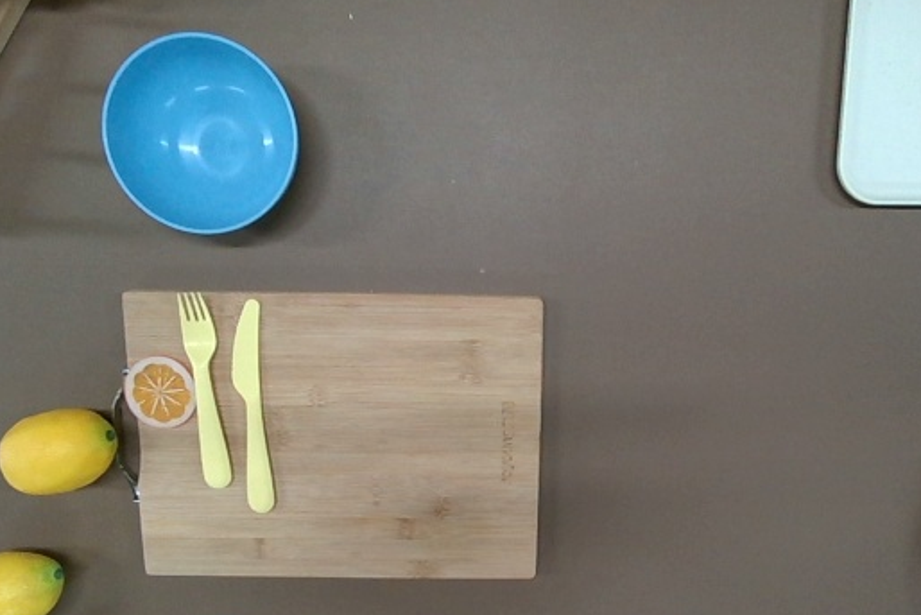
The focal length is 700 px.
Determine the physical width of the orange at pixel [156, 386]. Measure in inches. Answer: 2.2 inches
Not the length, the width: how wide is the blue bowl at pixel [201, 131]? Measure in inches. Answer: 5.2 inches
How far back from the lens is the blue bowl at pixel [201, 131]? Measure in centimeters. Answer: 52.4 centimeters
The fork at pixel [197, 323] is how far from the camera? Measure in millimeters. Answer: 541 millimeters
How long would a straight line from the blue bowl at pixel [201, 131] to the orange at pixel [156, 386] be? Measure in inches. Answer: 7.9 inches
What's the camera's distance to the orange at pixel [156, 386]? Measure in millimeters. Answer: 550 millimeters
